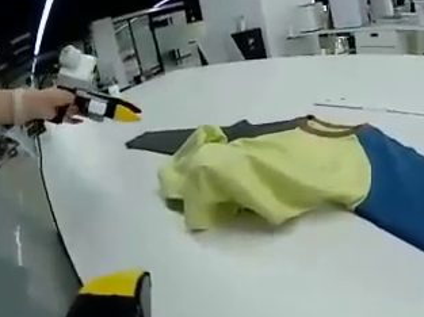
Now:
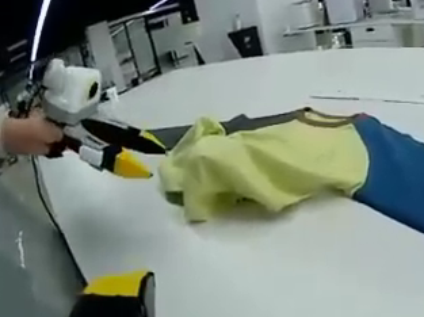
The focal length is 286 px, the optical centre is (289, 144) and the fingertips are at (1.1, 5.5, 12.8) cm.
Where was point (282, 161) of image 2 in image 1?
[284, 173]
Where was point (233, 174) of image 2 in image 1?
[235, 186]
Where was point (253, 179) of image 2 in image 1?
[255, 191]
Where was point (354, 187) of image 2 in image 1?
[356, 201]
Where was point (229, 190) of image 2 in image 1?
[230, 200]
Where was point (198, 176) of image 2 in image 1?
[199, 185]
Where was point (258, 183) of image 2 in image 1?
[260, 195]
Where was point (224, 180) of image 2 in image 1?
[225, 191]
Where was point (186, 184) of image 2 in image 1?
[186, 192]
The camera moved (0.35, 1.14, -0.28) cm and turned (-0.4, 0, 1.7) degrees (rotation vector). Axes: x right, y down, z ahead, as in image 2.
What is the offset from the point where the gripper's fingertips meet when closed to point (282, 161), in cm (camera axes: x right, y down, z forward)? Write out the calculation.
In image 1: (284, 173)
Lens distortion: small
Without the rotation = (284, 173) rotated by (0.4, 0, -1.7) degrees = (285, 171)
Shift in y = 171 - 161 = 10 px
Pixels from centre = 171 - 144 = 27 px
Depth = (focal length · move down - pixels from centre · move ahead) / shift = (286 · 1.14 - 27 · (-0.28)) / 10 = (326.04 - (-7.56)) / 10 = 333.6 / 10 = 33.4 cm
Right of the camera = (x - centre x) · depth / focal length = (282 - 289) · 33.4 / 286 = -0.8 cm
Down from the camera = (y - centre y) · depth / focal length = (161 - 144) · 33.4 / 286 = 2.0 cm
Offset = (right, down, depth) - fingertips = (-0.8, 2.0, 33.4) - (1.1, 5.5, 12.8) = (-1.9, -3.5, 20.6) cm
If I closed now, would that point be between the fingertips? no
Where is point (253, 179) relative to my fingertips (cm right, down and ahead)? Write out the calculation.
In image 1: (255, 191)
Lens distortion: small
Without the rotation = (255, 191) rotated by (0.4, 0, -1.7) degrees = (256, 190)
Shift in y = 190 - 179 = 11 px
Pixels from centre = 190 - 144 = 46 px
Depth = (focal length · move down - pixels from centre · move ahead) / shift = (286 · 1.14 - 46 · (-0.28)) / 11 = (326.04 - (-12.88)) / 11 = 338.92 / 11 = 30.8 cm
Right of the camera = (x - centre x) · depth / focal length = (253 - 289) · 30.8 / 286 = -3.9 cm
Down from the camera = (y - centre y) · depth / focal length = (179 - 144) · 30.8 / 286 = 3.8 cm
Offset = (right, down, depth) - fingertips = (-3.9, 3.8, 30.8) - (1.1, 5.5, 12.8) = (-5.0, -1.7, 18.0) cm
If I closed now, would that point be between the fingertips? no
